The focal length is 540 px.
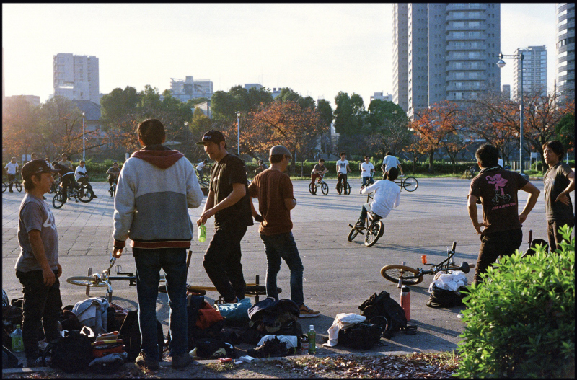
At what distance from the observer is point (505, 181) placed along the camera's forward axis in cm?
553

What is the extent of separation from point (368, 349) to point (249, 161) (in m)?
70.2

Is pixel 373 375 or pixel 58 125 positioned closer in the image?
pixel 373 375

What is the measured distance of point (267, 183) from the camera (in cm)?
579

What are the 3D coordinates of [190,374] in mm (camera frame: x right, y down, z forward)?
(-717, 1354, 3926)

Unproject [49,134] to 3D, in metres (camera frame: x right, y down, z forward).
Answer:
(-25.88, -6.01, 57.94)

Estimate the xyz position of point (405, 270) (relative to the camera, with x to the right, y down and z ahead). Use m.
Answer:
(1.53, 1.04, 6.98)

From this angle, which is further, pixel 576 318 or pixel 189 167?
pixel 189 167

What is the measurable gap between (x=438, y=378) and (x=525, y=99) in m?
51.1

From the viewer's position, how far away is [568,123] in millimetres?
43656

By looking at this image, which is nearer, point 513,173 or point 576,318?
point 576,318

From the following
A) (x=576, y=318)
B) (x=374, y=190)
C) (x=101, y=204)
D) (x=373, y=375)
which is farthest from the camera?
(x=101, y=204)

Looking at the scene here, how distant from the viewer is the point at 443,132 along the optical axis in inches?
2072

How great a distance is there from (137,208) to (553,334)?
2862 millimetres

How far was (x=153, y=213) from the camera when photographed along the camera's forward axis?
155 inches

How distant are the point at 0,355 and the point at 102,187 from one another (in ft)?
107

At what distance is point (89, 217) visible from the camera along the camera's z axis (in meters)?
16.0

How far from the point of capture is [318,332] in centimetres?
529

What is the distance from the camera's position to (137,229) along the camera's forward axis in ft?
13.0

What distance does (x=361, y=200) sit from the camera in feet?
69.6

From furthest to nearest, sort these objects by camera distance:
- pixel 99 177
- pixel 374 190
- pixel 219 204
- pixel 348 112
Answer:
pixel 348 112
pixel 99 177
pixel 374 190
pixel 219 204

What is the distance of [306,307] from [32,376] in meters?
2.83

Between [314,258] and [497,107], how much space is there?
4607cm
